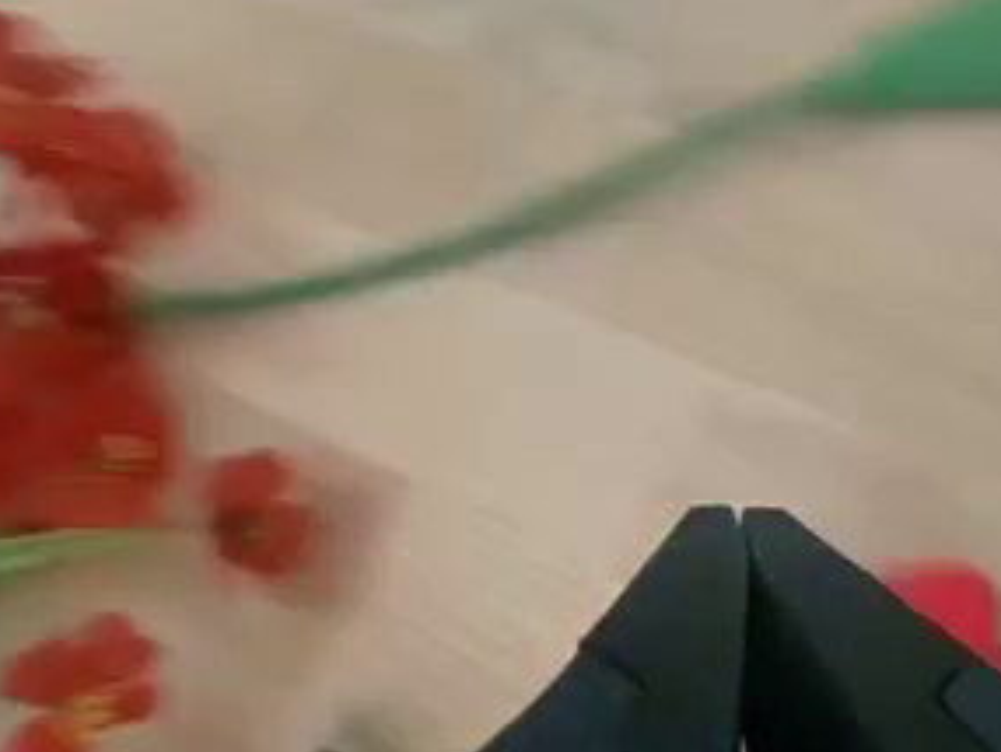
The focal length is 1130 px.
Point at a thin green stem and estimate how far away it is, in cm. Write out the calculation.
Location: (600, 190)
Opposite edges: (184, 321), (783, 125)
Span in pixels = √((783 − 184)² + (321 − 125)²) = 630 px
Physical span ≈ 14.4 cm
Depth = focal length × physical span ÷ span in pixels = 1130 × 14.4 ÷ 630 = 25.8 cm
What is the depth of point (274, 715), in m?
0.23
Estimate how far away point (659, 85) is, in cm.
25.3
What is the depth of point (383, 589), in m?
0.23
